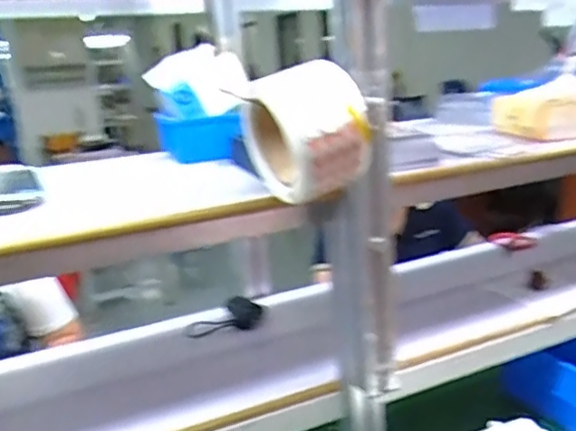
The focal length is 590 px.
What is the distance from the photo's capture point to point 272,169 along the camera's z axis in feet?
1.910

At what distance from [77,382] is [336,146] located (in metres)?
0.548

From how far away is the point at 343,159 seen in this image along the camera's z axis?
51.8 cm

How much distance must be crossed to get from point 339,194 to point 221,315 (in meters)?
0.402

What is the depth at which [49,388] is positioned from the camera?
0.807 metres

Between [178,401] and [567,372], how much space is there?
0.612 meters

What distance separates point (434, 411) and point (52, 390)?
618 mm

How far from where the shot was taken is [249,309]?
3.046ft

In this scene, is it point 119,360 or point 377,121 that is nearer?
point 377,121

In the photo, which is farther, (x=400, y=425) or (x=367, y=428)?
(x=400, y=425)

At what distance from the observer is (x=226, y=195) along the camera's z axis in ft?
2.720

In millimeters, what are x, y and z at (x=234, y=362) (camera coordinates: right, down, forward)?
(-83, 225, 896)

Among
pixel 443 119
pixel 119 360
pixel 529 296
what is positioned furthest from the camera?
pixel 443 119

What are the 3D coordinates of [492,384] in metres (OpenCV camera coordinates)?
(0.333, 0.276, 0.956)

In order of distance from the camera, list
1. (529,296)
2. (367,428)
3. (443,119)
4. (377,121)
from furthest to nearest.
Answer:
(443,119), (529,296), (367,428), (377,121)

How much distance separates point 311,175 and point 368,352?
0.267 m

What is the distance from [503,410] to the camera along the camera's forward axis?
98.9cm

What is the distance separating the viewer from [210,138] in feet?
2.669

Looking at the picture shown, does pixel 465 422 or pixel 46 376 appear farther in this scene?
pixel 465 422

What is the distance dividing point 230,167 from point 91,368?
34.8 cm

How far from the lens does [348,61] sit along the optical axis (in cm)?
56.4

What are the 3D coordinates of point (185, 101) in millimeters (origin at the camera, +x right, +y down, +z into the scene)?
(-144, -159, 820)

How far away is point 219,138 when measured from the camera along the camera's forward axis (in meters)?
0.806
